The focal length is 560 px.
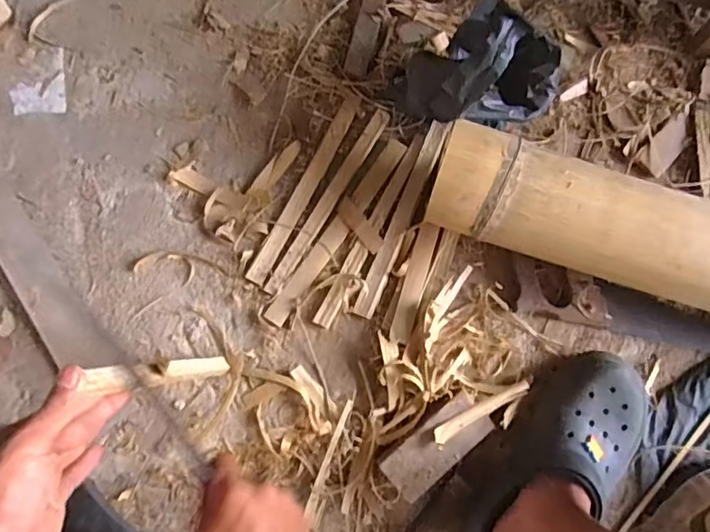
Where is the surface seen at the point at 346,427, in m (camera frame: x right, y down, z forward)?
(-0.009, 0.188, 0.655)

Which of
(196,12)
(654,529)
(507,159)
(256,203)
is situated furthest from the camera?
(196,12)

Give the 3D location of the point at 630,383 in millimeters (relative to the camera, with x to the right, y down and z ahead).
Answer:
(306, 130, 608)

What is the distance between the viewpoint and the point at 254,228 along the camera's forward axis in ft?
2.306

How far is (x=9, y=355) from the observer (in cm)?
67.8

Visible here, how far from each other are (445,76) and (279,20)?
1.135 feet

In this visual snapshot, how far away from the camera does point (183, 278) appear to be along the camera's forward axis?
2.284 ft

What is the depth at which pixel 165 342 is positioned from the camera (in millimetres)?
676

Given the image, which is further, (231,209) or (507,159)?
(231,209)

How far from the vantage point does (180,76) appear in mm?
771

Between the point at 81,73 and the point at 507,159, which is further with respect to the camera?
the point at 81,73

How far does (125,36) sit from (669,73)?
0.740 meters

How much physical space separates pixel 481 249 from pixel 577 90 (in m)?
0.257

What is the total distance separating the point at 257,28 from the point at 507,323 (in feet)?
1.698

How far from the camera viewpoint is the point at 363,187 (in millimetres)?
707

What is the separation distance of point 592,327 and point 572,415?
0.116 metres

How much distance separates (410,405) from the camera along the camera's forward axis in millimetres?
647

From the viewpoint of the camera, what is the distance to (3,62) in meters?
0.785

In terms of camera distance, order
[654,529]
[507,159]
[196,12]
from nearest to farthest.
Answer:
[654,529] → [507,159] → [196,12]

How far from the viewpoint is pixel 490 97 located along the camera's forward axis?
0.607 m

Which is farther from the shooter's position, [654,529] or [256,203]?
[256,203]

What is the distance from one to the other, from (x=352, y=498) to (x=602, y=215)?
41.8 centimetres

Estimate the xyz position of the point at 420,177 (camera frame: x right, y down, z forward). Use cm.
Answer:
(8.1, -10.9, 69.5)
